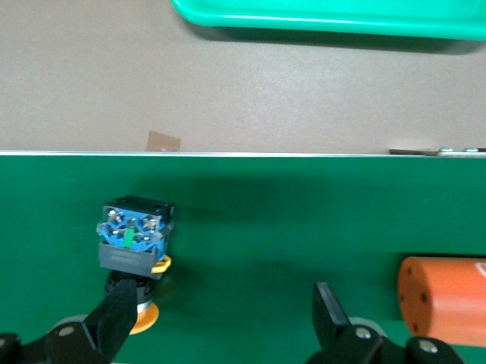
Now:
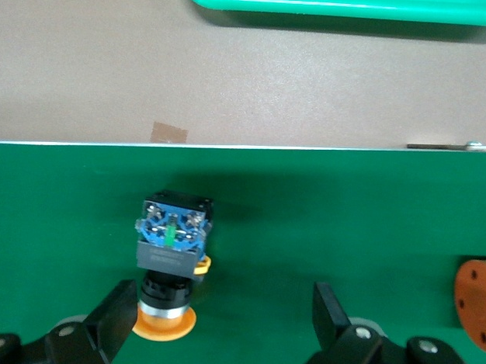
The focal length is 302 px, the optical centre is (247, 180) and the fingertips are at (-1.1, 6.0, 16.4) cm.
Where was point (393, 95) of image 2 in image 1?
[374, 104]
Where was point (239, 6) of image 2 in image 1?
[227, 23]
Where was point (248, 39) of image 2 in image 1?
[237, 53]
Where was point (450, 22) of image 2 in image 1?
[425, 36]
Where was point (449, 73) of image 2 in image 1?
[427, 82]
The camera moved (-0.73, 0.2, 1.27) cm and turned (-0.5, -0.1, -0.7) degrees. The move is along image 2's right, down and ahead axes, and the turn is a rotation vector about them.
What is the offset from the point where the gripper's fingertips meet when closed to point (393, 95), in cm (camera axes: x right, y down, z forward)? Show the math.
Same point in image 1: (374, 104)
Lens distortion: small
Without the rotation = (374, 104) rotated by (0.5, 0.1, 0.7) degrees = (376, 103)
Shift in x = 376 − 393 = -17 px
Pixels from centre = 376 − 247 = 129 px
Depth = (focal length × move right − pixels from centre × move ahead) / shift = (302 × (-0.73) − 129 × 1.27) / (-17) = (-220.46 − 163.83) / (-17) = -384.29 / (-17) = 22.6 cm
Right of the camera = (x − centre x) × depth / focal length = (393 − 247) × 22.6 / 302 = 10.9 cm
Down from the camera = (y − centre y) × depth / focal length = (95 − 180) × 22.6 / 302 = -6.4 cm
From the fingertips = (right, down, depth) − fingertips = (10.9, -6.4, 22.6) − (-1.1, 6.0, 16.4) = (12.0, -12.4, 6.2) cm
If I closed now, would that point be between the fingertips? no
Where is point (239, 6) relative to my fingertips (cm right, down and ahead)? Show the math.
Same point in image 1: (227, 23)
Lens distortion: small
Without the rotation = (227, 23) rotated by (0.5, 0.1, 0.7) degrees = (229, 19)
Shift in y = 19 − 6 = 13 px
Pixels from centre = 19 − 180 = -161 px
Depth = (focal length × move down − pixels from centre × move ahead) / shift = (302 × 0.2 − (-161) × 1.27) / 13 = (60.4 − (-204.47)) / 13 = 264.87 / 13 = 20.4 cm
Right of the camera = (x − centre x) × depth / focal length = (239 − 247) × 20.4 / 302 = -0.5 cm
Down from the camera = (y − centre y) × depth / focal length = (6 − 180) × 20.4 / 302 = -11.8 cm
From the fingertips = (right, down, depth) − fingertips = (-0.5, -11.8, 20.4) − (-1.1, 6.0, 16.4) = (0.6, -17.8, 4.0) cm
If I closed now, would that point be between the fingertips? no
